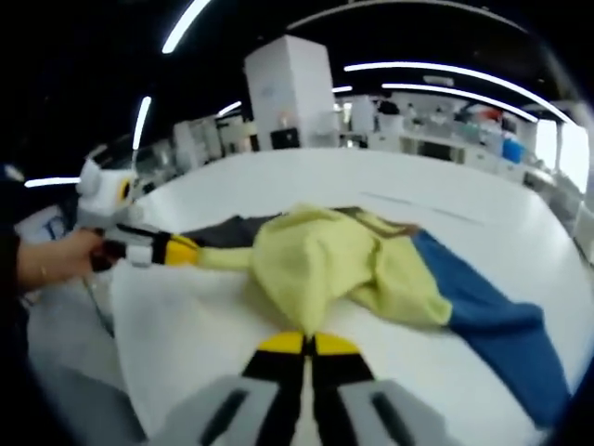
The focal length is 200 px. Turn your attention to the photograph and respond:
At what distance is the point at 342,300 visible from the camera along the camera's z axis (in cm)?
20.3

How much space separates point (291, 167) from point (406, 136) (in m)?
1.93

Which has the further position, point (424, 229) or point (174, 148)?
point (174, 148)

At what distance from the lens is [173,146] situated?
13.721ft

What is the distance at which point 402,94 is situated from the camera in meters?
4.27

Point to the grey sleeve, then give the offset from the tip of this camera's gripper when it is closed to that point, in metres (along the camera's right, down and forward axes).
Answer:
[226,230], offset (-0.163, -0.076, 0.232)

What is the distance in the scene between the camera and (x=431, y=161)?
0.70 meters

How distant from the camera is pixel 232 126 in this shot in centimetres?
495.3

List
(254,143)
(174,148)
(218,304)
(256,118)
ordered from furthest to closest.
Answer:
1. (174,148)
2. (254,143)
3. (256,118)
4. (218,304)

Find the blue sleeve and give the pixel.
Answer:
[492, 325]

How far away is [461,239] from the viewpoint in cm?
25.2

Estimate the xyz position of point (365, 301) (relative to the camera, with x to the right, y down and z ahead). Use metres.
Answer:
(0.064, 0.063, 0.193)

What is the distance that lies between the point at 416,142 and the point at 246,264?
3.32m

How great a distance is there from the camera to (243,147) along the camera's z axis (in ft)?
16.93

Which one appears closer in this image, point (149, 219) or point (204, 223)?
point (204, 223)

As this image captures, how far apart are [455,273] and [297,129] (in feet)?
9.07

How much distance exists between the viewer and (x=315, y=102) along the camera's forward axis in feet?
7.86

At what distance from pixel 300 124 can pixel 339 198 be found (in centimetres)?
245.7

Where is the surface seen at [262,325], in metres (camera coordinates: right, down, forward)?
(-0.045, 0.089, 0.190)

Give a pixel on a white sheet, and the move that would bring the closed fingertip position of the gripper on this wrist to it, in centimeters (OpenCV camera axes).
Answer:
(186, 325), offset (-15.9, 5.0, 6.7)
